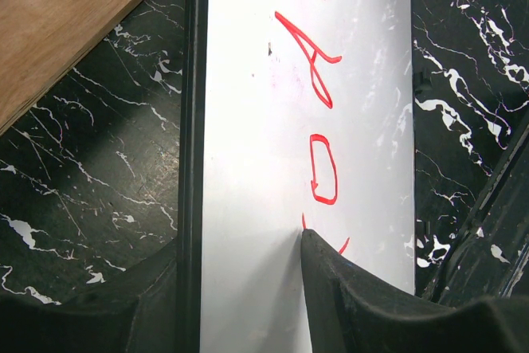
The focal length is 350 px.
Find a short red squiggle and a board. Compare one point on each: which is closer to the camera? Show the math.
Short red squiggle: at (315, 137), depth: about 16.0 cm
Board: at (33, 35), depth: about 28.1 cm
Comparison: 16.0 < 28.1
Closer to the camera: short red squiggle
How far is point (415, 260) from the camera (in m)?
0.351
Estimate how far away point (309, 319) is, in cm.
12.2
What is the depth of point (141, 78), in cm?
30.7
